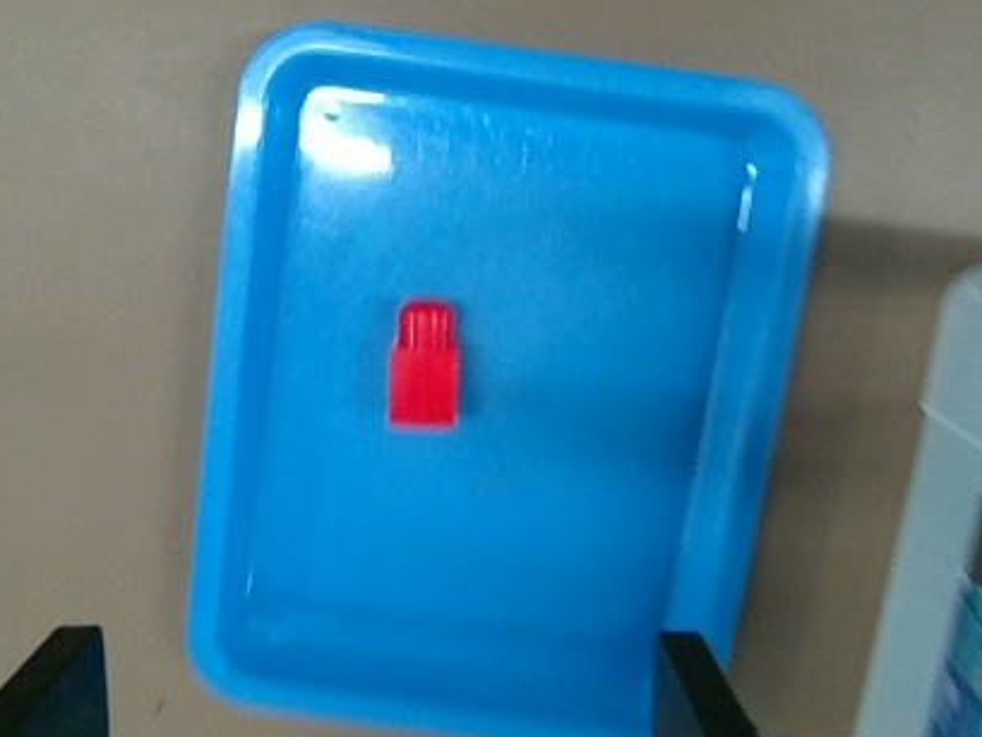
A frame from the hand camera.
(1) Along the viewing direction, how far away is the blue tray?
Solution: roughly 48.1 centimeters
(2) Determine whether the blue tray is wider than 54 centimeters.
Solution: no
